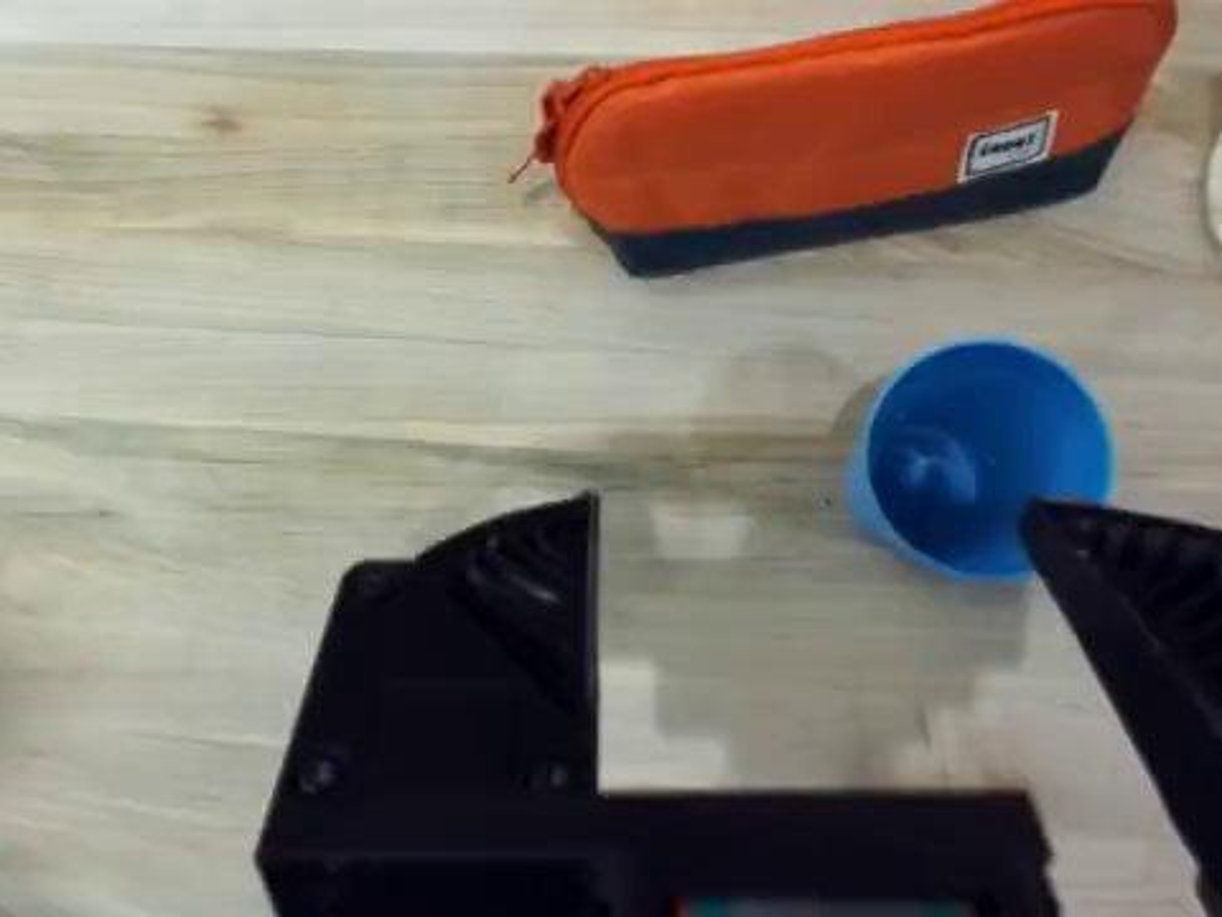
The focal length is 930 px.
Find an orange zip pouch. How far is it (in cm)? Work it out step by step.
Pixel: (910, 126)
Edges: (560, 182), (1146, 85)
Apparent size = sqrt((1146 - 560)^2 + (182 - 85)^2) = 594 px
Physical size ≈ 22.3 cm
Depth = focal length * physical size / apparent size = 930 * 22.3 / 594 = 34.9 cm
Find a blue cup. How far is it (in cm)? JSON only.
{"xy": [983, 431], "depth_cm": 35.0}
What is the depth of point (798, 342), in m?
0.400
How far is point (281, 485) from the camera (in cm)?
41.6
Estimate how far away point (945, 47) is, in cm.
30.9
